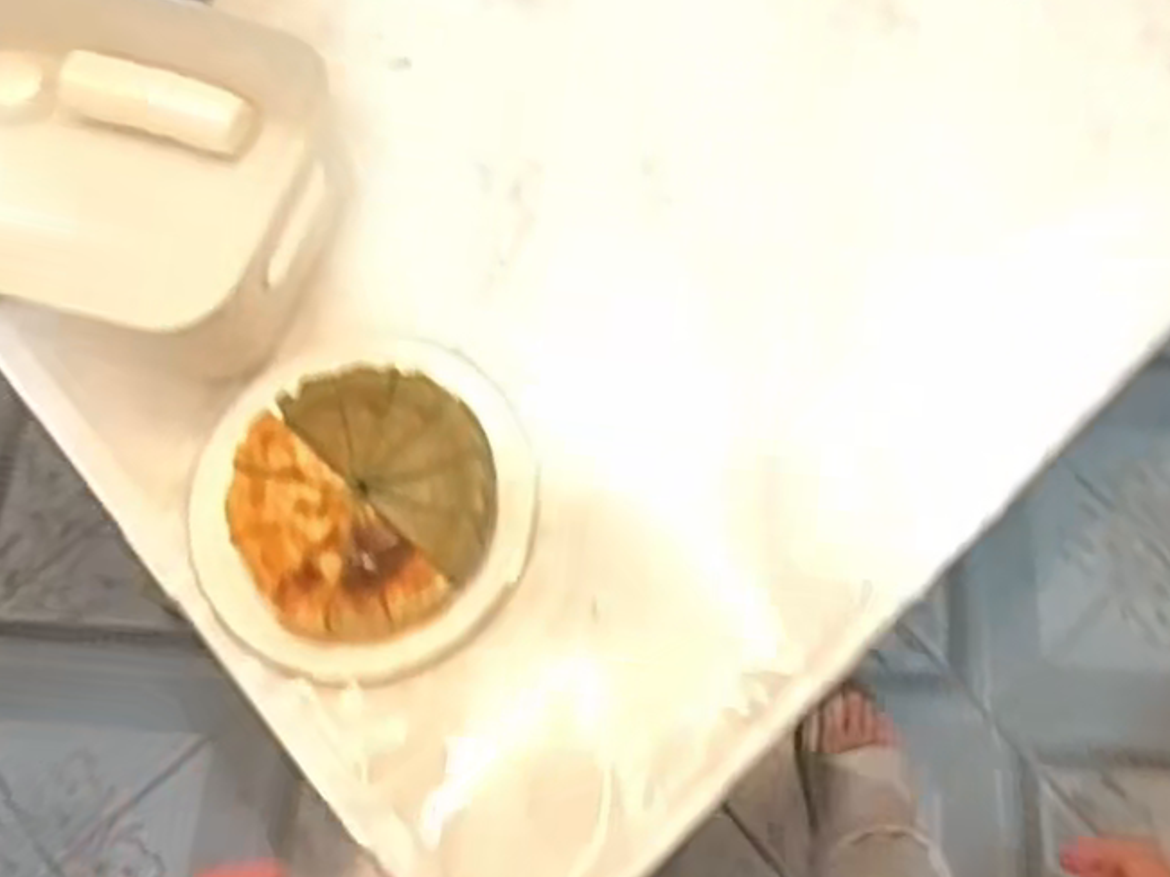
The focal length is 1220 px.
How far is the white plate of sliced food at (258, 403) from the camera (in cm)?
71.7
